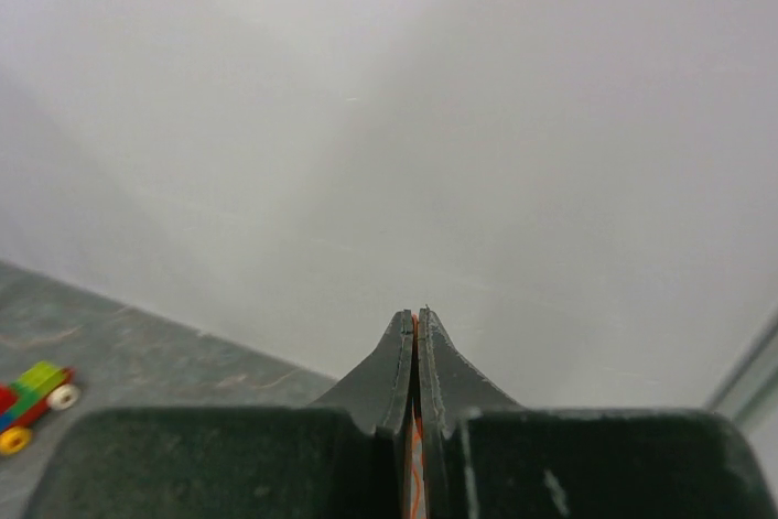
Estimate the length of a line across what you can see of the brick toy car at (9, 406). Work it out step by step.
True span: about 7.7 cm
Edge pixels: (1, 385), (26, 444)
Apparent span = sqrt((26 - 1)^2 + (444 - 385)^2) = 64 px
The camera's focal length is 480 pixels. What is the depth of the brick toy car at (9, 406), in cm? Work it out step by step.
Distance from the camera = focal length * true span / apparent span = 480 * 7.7 / 64 = 57.8 cm
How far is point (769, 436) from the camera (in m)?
0.37
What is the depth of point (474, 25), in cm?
30.9
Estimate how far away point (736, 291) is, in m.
0.35
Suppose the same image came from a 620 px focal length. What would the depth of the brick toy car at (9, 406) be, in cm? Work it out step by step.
Distance from the camera = focal length * true span / apparent span = 620 * 7.7 / 64 = 74.6 cm
